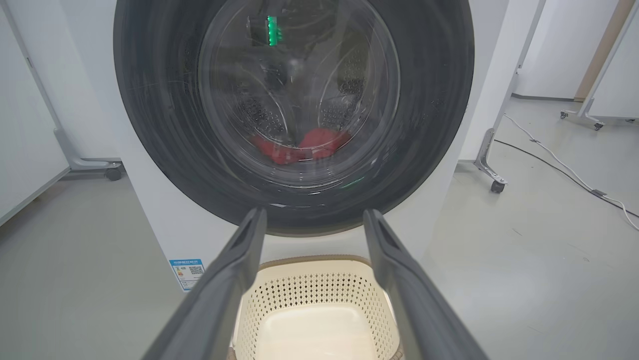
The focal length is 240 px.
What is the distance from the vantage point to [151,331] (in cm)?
49.7

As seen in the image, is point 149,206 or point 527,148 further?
point 527,148

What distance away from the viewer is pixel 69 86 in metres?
0.79

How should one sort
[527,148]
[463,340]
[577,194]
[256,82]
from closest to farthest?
1. [463,340]
2. [256,82]
3. [577,194]
4. [527,148]

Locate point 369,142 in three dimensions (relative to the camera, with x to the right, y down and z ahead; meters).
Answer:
(0.086, -0.088, 0.418)

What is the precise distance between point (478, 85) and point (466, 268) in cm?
51.3

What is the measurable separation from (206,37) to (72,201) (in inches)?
38.83

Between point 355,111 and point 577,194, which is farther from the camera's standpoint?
point 577,194

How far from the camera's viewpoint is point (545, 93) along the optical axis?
252.2cm

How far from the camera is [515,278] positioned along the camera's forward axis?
65.3 centimetres

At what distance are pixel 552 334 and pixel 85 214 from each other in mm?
1390

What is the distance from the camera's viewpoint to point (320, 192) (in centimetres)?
41.8

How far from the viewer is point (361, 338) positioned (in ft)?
1.64

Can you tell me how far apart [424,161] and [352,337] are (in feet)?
1.25

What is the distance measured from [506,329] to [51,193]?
155.5 centimetres

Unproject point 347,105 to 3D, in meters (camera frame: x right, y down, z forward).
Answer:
(0.048, -0.153, 0.419)

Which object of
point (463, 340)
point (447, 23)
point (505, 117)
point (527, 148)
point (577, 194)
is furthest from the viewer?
point (505, 117)

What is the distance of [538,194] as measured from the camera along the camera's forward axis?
102.4 cm

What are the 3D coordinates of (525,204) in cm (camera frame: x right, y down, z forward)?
(82.9, 4.3, 95.8)

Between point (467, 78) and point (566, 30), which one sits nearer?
point (467, 78)

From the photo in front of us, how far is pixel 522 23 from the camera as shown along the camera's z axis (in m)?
0.80

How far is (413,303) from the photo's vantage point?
61mm

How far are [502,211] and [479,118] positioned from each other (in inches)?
15.48
